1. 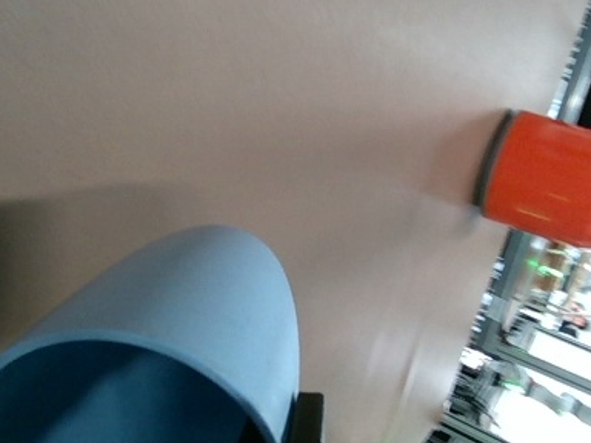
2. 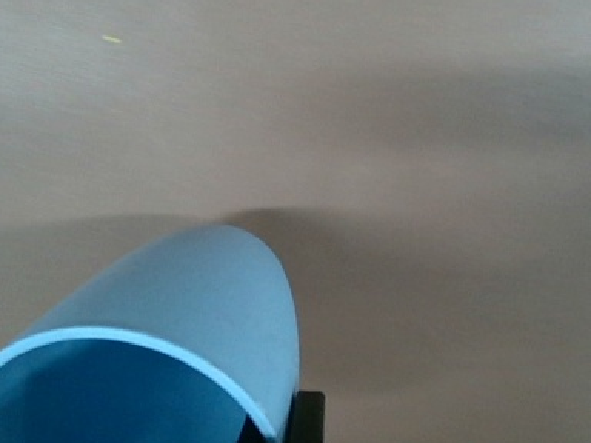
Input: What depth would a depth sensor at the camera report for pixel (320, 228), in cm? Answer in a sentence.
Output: In this image, the depth of pixel (320, 228) is roughly 25.3 centimeters.
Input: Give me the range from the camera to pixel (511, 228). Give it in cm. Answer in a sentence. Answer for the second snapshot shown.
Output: Measured from the camera, pixel (511, 228) is 25.4 centimeters away.
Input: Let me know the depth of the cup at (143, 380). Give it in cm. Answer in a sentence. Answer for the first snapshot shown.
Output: The z-distance from the camera to the cup at (143, 380) is 20.2 centimeters.
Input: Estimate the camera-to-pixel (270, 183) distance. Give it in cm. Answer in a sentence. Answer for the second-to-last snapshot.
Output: Pixel (270, 183) is at a depth of 38.1 centimeters.
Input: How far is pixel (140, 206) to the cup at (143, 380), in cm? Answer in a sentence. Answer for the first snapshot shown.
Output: As the crow flies, pixel (140, 206) to the cup at (143, 380) is 10.5 centimeters.
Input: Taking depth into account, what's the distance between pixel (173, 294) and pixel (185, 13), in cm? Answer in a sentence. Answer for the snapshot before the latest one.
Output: The real-world distance between pixel (173, 294) and pixel (185, 13) is approximately 17.1 centimeters.
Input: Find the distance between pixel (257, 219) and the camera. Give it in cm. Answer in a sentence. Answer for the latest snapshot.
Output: Looking through the camera, pixel (257, 219) is about 25.2 centimeters away.
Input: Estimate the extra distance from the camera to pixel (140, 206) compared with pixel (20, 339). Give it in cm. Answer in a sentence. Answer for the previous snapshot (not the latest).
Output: Pixel (140, 206) sits deeper in the scene than pixel (20, 339), by 16.2 centimeters.
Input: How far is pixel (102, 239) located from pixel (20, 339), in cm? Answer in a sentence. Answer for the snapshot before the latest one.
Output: Going straight from pixel (102, 239) to pixel (20, 339) covers 15.2 centimeters.
